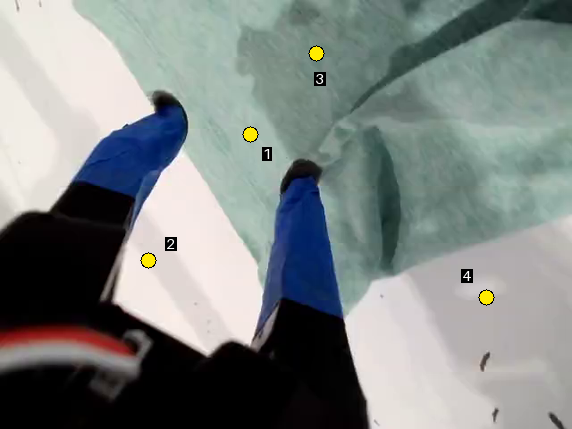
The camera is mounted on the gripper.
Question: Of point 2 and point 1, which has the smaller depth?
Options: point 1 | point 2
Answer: point 1

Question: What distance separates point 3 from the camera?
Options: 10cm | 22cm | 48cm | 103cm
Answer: 22cm

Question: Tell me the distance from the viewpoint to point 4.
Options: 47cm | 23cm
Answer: 23cm

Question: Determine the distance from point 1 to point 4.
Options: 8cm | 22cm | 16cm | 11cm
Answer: 16cm

